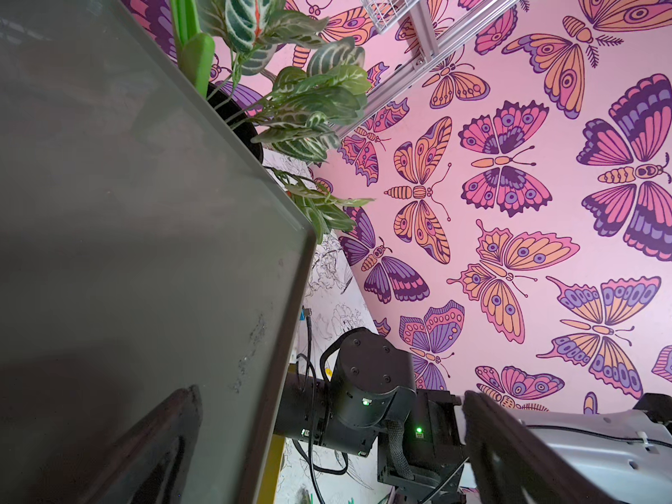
From the camera, how far is the surface at (66, 171)? 4 inches from the camera.
For this image, determine the depth of the surface at (153, 376). It's 4 inches away.
How much distance separates the camera from the surface at (217, 227)? It's 6 inches away.
Which is more close to camera, the surface at (497, 77) or the surface at (164, 199)? It looks like the surface at (164, 199) is nearer.
I need to know: is the surface at (448, 316) nearer the camera than the surface at (167, 381) is? No
The surface at (153, 376) is how far from the surface at (497, 77)? That's roughly 29 inches.
